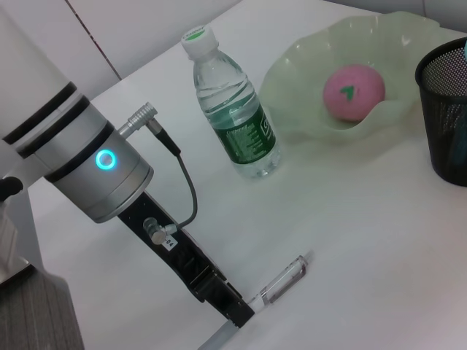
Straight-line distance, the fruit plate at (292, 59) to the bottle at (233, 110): 16.7 cm.
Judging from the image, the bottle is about 18.3 cm long.
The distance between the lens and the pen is 40.0 cm.
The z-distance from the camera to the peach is 48.4 cm.
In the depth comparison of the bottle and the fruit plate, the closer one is the bottle.
